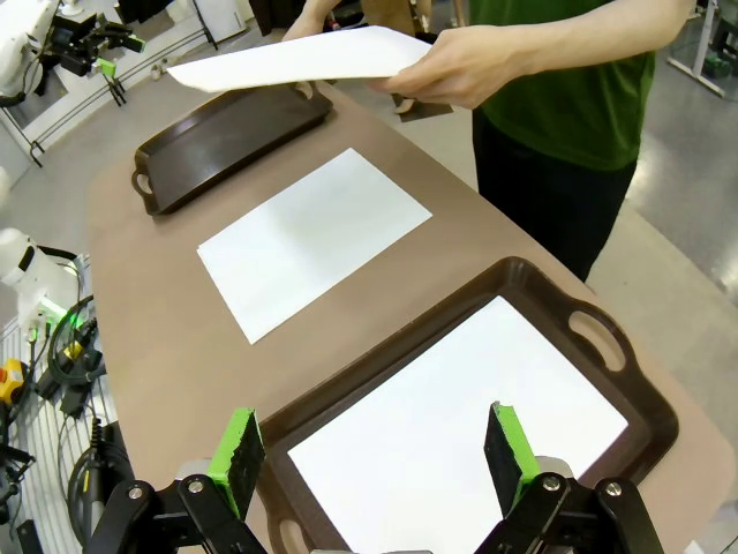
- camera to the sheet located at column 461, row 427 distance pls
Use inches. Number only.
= 15.7
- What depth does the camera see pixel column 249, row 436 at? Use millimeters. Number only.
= 126
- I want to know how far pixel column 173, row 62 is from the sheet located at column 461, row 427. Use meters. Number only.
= 4.572
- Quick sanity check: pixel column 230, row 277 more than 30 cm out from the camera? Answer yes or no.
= Yes.
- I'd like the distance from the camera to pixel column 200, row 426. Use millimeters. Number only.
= 458
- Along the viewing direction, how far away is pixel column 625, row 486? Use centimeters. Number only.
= 8.2
